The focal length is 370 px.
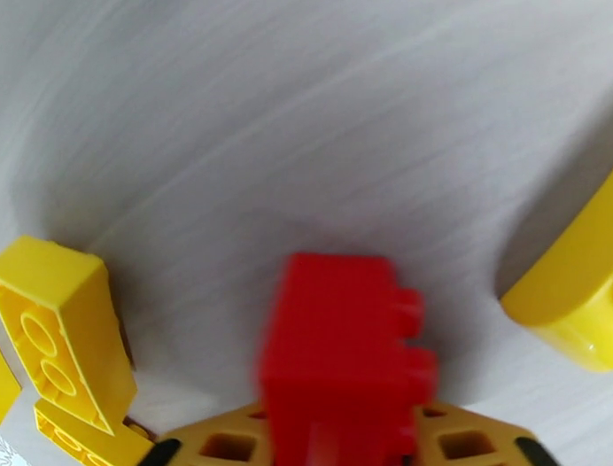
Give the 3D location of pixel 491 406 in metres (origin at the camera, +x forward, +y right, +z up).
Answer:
(0.086, 0.051, -0.049)

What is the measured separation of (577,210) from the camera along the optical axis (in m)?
0.059

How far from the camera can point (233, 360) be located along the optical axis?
8.6 centimetres

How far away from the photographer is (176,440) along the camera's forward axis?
0.204ft

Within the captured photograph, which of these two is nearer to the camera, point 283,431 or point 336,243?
point 283,431

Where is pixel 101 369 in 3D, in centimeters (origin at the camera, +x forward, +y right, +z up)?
(7.3, -5.0, -3.2)

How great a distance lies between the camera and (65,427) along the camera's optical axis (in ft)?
0.304

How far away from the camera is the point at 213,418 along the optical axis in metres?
0.071

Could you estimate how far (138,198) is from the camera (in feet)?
0.228

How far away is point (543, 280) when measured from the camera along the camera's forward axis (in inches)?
2.39

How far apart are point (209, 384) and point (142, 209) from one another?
0.051 meters

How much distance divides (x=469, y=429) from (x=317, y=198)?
5.7 cm

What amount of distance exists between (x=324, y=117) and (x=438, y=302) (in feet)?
0.140

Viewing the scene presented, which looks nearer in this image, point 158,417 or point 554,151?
point 554,151

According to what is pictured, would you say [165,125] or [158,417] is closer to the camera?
[165,125]

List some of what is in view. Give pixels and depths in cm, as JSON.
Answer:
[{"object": "worktop", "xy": [323, 104], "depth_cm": 5.8}, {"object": "red lego", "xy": [337, 352], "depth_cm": 4.6}]

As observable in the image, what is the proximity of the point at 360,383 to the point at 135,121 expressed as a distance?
59 mm

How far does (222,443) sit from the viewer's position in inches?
2.67
